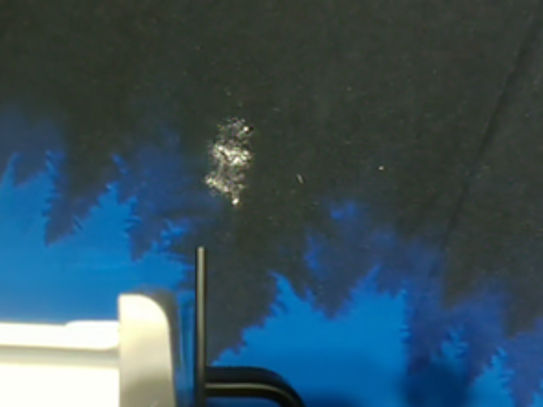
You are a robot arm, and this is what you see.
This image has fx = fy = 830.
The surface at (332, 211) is 0.0 centimeters above the tabletop.
